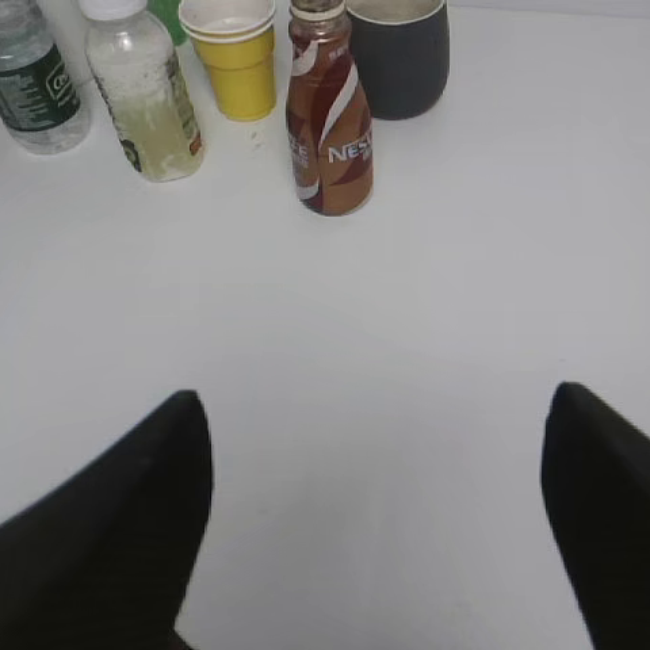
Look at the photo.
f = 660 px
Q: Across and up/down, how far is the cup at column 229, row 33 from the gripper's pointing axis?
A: left 3.9 inches, up 2.0 inches
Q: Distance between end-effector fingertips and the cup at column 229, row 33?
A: 16.6 inches
